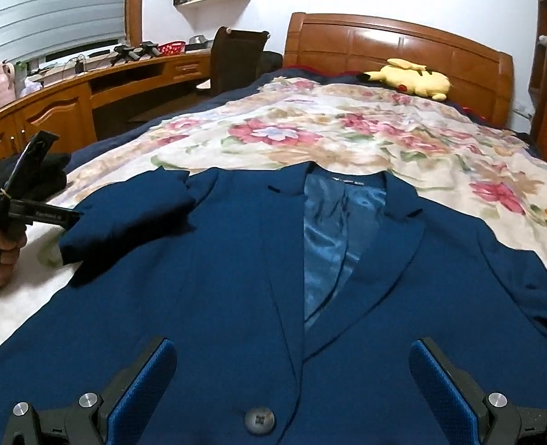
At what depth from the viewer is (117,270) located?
239mm

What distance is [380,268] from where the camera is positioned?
258 mm

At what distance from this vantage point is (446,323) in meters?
0.192

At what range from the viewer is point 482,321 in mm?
186

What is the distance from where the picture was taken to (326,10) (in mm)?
1461

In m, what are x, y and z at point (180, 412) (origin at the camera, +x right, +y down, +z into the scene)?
(-0.058, 0.110, 0.137)

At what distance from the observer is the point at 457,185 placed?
47.4 cm

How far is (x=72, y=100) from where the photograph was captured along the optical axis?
944 millimetres

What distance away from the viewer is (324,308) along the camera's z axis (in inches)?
8.58

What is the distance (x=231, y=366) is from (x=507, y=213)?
0.517 metres

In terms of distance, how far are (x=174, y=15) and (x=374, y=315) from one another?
224.0 cm

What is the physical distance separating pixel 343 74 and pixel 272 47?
564mm

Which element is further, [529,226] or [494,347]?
[529,226]

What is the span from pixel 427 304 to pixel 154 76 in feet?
5.407

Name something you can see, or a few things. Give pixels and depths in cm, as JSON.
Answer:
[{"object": "bed", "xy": [455, 154], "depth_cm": 61.7}, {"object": "headboard", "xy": [405, 44], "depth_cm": 133.1}, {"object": "yellow plush", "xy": [414, 76], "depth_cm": 129.4}, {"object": "blue jacket", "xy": [222, 314], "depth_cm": 20.1}]

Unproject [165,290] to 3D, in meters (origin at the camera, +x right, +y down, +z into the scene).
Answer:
(-0.090, 0.053, 0.219)

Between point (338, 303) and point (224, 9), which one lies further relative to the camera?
point (224, 9)

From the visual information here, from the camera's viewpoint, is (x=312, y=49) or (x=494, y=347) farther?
(x=312, y=49)
